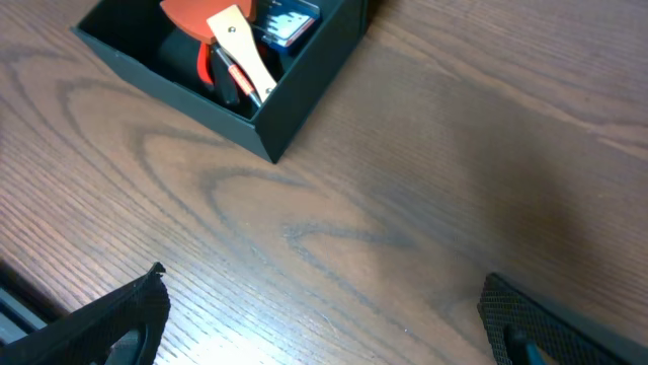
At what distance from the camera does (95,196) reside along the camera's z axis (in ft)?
1.034

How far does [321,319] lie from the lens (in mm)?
272

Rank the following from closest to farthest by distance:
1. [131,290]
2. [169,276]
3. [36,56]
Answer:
1. [131,290]
2. [169,276]
3. [36,56]

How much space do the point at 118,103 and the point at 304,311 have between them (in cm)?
28.7

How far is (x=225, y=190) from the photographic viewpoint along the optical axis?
0.312 meters

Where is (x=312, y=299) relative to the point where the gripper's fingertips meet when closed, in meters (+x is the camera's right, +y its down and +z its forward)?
(-0.007, 0.065, 0.182)

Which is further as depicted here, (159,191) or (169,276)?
(159,191)

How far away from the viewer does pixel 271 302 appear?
27.8cm

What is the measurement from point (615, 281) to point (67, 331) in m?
0.364

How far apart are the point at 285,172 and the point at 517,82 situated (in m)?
0.257

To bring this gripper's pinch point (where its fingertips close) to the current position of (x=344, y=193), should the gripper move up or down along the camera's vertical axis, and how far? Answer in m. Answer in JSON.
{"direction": "up", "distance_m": 0.024}

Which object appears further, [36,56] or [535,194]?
[36,56]

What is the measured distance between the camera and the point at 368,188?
1.006ft

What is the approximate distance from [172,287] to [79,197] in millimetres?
134

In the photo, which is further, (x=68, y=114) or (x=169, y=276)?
(x=68, y=114)

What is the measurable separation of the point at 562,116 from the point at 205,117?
0.346m

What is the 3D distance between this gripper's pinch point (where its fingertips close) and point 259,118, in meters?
0.185

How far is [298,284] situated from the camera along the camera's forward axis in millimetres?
282

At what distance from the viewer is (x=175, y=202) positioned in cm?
31.0

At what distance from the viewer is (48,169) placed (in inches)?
12.86

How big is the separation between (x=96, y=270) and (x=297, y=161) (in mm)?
206

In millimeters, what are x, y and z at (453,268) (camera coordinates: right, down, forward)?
(113, 75, 280)

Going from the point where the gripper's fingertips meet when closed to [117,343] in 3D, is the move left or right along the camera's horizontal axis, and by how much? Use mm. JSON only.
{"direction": "left", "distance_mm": 50}

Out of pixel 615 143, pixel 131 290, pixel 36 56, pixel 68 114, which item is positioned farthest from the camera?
pixel 36 56

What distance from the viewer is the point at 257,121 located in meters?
0.252

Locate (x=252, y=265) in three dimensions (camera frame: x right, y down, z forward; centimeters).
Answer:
(-6.0, 7.4, 28.8)

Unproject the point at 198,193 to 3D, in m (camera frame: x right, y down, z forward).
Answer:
(-0.116, 0.012, 0.312)
